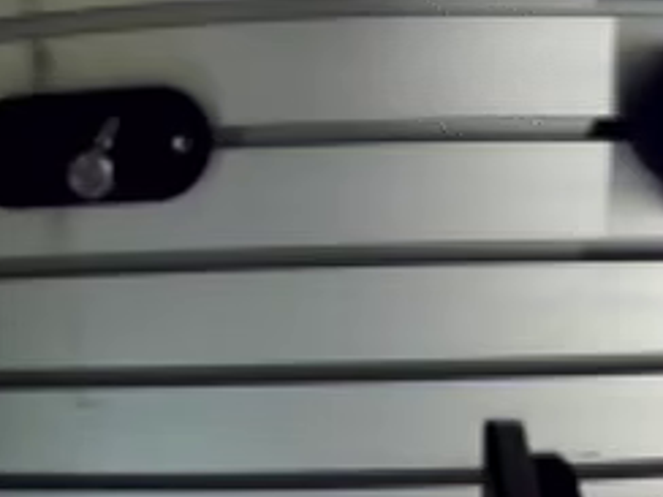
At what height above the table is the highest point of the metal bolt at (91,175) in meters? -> 0.055 m.
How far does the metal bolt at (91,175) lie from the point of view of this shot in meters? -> 0.351 m.
